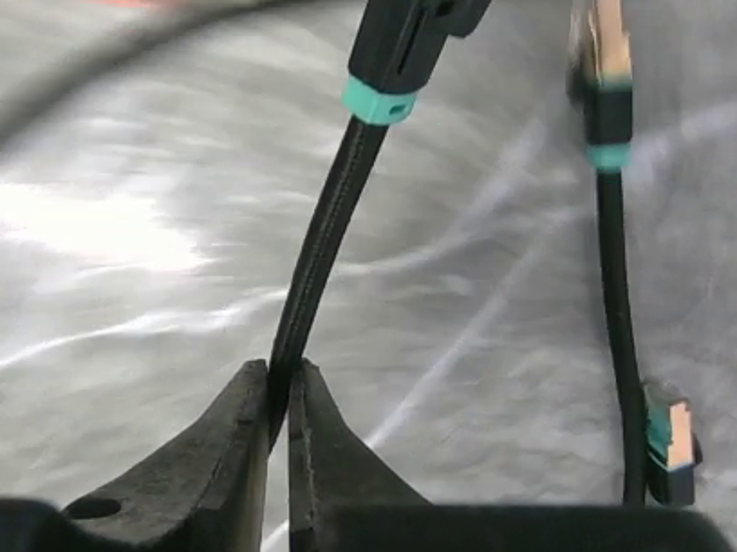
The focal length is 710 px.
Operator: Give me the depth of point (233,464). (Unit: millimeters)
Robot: Approx. 89 mm
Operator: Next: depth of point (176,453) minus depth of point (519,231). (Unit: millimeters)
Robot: Approx. -104 mm
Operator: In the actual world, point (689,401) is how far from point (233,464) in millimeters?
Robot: Approx. 162 mm
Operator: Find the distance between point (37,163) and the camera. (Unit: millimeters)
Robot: Approx. 191 mm
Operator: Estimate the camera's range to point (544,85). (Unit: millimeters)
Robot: Approx. 184 mm
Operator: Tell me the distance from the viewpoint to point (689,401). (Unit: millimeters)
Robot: Approx. 209 mm
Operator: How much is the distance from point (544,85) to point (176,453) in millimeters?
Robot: Approx. 135 mm
